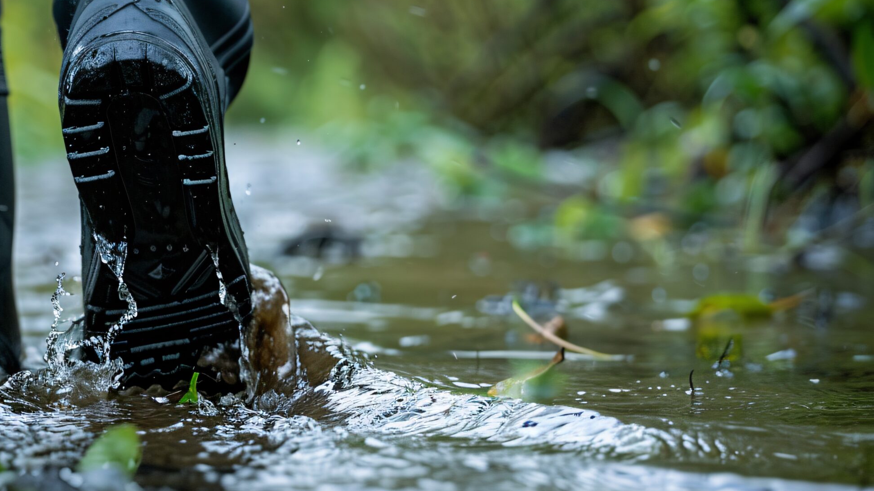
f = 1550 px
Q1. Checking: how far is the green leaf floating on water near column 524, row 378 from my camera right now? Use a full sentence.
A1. The distance from the camera to the green leaf floating on water near column 524, row 378 is 44.7 inches.

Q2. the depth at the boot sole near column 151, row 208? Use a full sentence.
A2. Seen from the camera, the boot sole near column 151, row 208 lies at a depth of 43.2 inches.

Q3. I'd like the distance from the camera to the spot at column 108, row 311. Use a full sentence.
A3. Judging by eye, the spot at column 108, row 311 is 44.6 inches from the camera.

